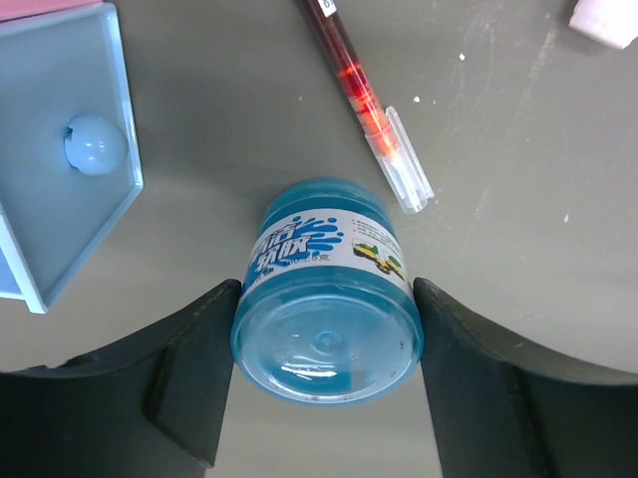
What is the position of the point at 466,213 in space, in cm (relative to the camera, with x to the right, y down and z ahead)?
(6.5, -1.2, 17.9)

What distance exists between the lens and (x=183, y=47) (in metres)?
0.141

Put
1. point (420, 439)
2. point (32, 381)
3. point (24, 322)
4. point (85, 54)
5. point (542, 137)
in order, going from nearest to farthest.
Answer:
1. point (32, 381)
2. point (85, 54)
3. point (542, 137)
4. point (24, 322)
5. point (420, 439)

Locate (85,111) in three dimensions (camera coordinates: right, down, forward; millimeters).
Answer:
(-76, -41, 123)

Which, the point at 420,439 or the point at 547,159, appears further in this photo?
the point at 420,439

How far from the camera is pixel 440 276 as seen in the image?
20.1cm

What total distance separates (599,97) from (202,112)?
0.506 feet

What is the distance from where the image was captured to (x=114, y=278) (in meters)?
0.207

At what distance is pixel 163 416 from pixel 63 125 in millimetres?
89

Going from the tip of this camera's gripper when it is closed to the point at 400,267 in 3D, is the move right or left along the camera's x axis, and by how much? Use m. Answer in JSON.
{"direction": "right", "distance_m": 0.025}

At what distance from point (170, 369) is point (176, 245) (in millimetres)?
119

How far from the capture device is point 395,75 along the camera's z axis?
145 millimetres

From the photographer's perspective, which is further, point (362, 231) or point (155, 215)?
point (155, 215)

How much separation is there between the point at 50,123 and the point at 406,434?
11.45 inches

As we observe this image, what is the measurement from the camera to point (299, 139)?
161mm

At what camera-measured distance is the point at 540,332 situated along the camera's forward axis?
223 millimetres

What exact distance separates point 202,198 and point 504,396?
147 mm

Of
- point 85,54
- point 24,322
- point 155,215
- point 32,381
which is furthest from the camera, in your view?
point 24,322

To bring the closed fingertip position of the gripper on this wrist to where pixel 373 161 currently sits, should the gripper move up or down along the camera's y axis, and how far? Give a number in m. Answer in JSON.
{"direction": "up", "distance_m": 0.052}

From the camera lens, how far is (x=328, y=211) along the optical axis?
145 millimetres

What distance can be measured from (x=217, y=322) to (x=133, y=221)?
0.315ft

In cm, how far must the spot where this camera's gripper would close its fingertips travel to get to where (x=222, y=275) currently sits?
7.7

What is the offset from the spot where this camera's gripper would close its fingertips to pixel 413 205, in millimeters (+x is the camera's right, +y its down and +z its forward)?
(37, -34, 18)

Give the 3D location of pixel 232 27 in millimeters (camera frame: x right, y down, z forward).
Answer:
(-33, -75, 137)

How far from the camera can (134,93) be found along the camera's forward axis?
15.1cm

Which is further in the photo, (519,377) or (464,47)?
(464,47)

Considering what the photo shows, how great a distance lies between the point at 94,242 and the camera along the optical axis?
0.138 meters
